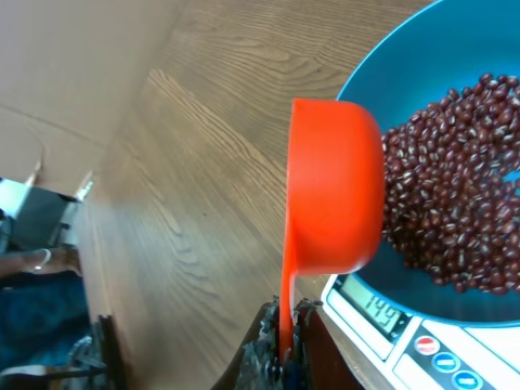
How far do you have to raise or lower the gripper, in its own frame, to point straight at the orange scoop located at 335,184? The gripper should go 3.2cm up.
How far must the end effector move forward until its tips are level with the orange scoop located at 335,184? Around 2.1cm to go.
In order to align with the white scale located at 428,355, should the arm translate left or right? That's right.
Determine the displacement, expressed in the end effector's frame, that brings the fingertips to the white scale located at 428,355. Shift 8.2cm right, 11.4cm down and 8.7cm forward.
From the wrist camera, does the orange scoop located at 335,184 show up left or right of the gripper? The orange scoop located at 335,184? right.
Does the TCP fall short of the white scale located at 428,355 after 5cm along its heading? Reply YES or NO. YES
